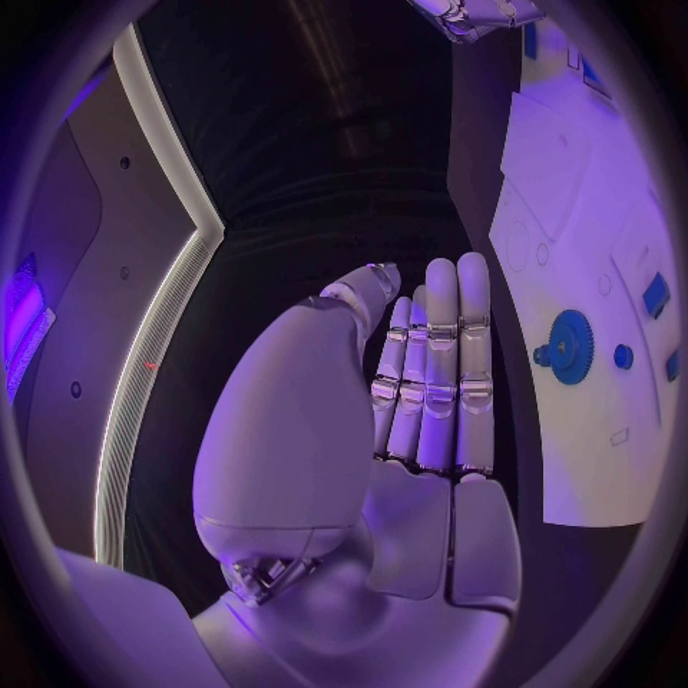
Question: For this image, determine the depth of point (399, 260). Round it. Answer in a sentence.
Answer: From the viewpoint of this photo, point (399, 260) is 0.80 meters away.

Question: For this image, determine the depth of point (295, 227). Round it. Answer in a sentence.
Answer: From the viewpoint of this photo, point (295, 227) is 1.08 meters away.

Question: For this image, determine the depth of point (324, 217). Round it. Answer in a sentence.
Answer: From the viewpoint of this photo, point (324, 217) is 1.04 meters away.

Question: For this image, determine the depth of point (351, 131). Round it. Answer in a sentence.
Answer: From the viewpoint of this photo, point (351, 131) is 0.82 meters away.

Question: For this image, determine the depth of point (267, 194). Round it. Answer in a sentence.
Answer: From the viewpoint of this photo, point (267, 194) is 1.17 meters away.

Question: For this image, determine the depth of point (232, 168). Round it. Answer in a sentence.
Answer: From the viewpoint of this photo, point (232, 168) is 1.06 meters away.

